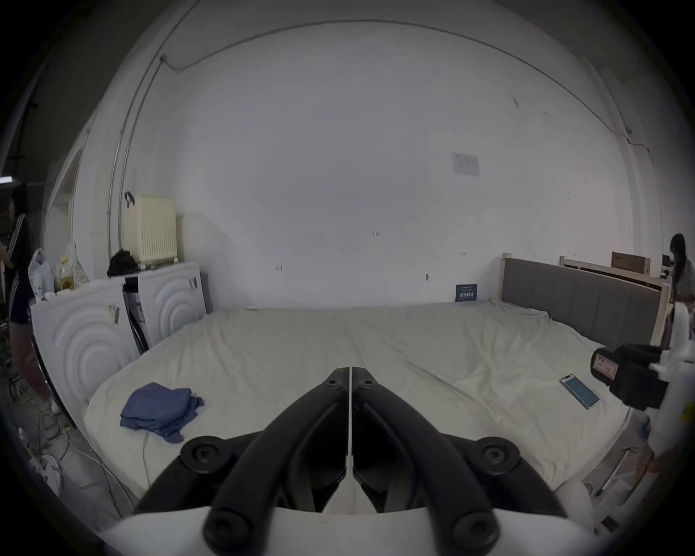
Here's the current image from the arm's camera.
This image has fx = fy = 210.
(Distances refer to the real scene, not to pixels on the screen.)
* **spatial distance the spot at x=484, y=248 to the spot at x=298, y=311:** 1.33 m
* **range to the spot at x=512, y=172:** 1.13 m
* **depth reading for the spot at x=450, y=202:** 1.21 m
